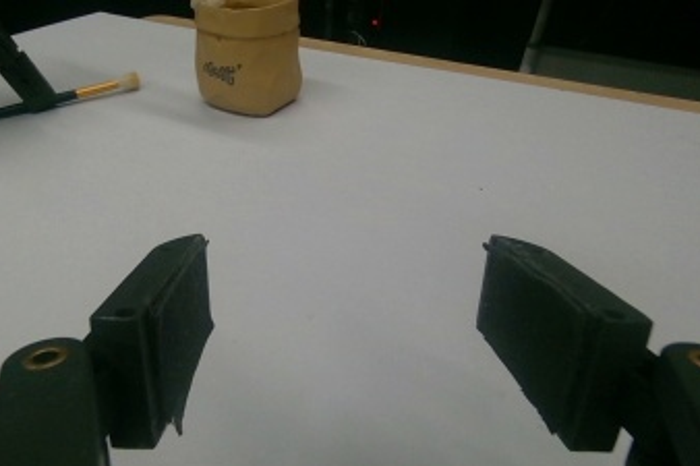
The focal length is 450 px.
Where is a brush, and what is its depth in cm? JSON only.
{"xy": [90, 94], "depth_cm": 38.5}
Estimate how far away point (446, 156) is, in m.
0.297
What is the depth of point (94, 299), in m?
0.204
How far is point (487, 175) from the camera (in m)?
0.277
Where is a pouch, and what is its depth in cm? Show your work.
Pixel: (245, 54)
Edge pixels: (195, 60), (299, 56)
Apparent size = √((299 - 195)² + (60 - 56)²) = 104 px
True size ≈ 7.9 cm
Depth = focal length × true size / apparent size = 450 × 7.9 / 104 = 34.2 cm
